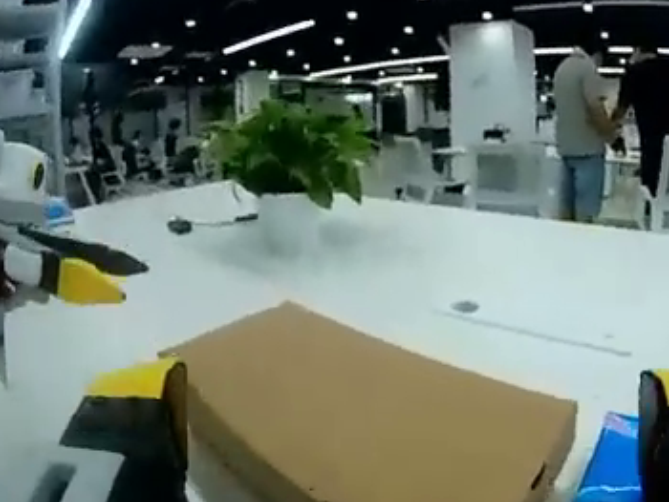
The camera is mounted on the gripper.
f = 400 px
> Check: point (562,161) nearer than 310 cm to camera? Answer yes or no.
Yes
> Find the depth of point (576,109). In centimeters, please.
About 214.6 cm
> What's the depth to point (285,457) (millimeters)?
About 215 mm
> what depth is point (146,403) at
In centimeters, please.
About 9.0 cm
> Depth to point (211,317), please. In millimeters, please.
About 587 mm
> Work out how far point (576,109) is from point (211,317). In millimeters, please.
About 2538 mm
